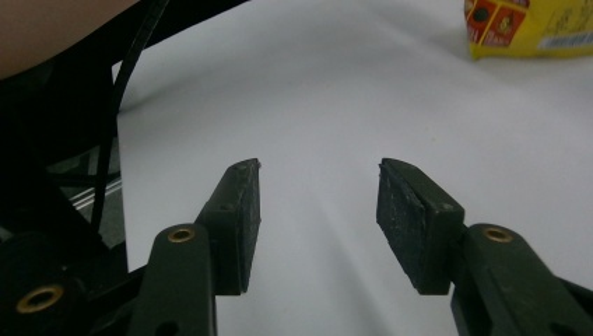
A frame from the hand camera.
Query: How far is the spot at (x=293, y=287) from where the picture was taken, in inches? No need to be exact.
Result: 6 in
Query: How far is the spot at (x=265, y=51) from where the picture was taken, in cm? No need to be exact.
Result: 30 cm
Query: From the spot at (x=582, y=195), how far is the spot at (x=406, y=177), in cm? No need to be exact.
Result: 12 cm
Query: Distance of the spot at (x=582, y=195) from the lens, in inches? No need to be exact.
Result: 6 in
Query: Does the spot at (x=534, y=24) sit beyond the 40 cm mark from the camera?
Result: no
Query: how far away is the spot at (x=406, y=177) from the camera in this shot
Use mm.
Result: 87 mm
